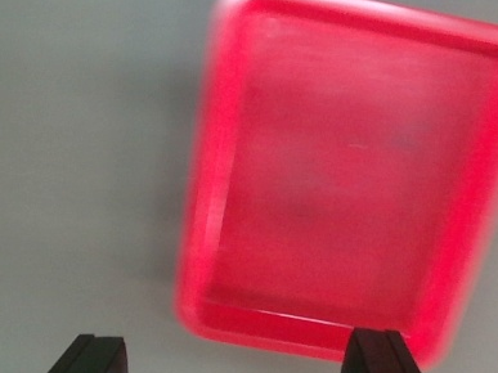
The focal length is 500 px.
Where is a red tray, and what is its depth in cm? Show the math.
Pixel: (363, 125)
Opposite edges: (318, 357), (388, 4)
Span in the image = √((388 − 318)² + (357 − 4)²) = 360 px
Real span ≈ 33.3 cm
Distance = focal length × real span / span in the image = 500 × 33.3 / 360 = 46.2 cm
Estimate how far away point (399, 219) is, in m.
0.472
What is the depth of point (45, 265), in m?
0.501
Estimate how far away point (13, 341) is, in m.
0.532
